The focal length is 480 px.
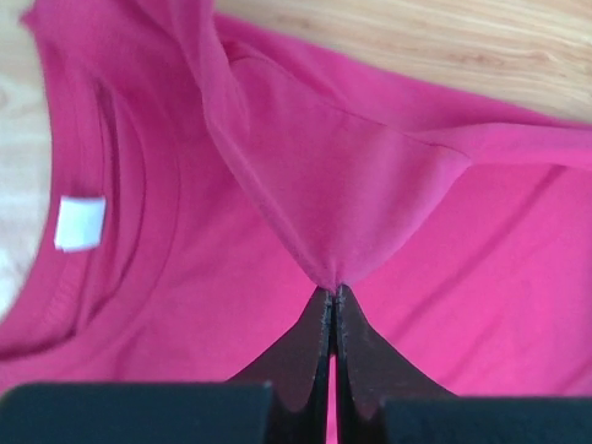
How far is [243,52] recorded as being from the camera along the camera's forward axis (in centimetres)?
28.3

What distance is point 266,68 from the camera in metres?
0.291

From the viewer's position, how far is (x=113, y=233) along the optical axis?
283 mm

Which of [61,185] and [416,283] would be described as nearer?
[61,185]

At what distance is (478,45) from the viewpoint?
35.4cm

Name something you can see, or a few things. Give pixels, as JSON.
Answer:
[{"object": "pink t-shirt", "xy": [341, 205]}]

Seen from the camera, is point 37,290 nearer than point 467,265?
Yes

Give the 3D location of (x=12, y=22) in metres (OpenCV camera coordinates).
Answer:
(-0.141, -0.099, 0.251)

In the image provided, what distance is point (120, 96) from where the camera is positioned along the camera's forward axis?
269 millimetres

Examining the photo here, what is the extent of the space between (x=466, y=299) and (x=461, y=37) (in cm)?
21.0

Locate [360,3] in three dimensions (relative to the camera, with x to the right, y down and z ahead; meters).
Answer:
(0.043, -0.144, 0.314)

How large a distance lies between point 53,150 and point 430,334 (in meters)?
0.300

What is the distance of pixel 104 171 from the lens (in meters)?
0.275

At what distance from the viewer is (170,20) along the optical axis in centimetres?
26.5

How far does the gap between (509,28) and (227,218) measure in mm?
262

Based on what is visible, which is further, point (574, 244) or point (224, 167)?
point (574, 244)

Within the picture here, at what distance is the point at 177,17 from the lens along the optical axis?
10.18 inches

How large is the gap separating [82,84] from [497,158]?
0.289m
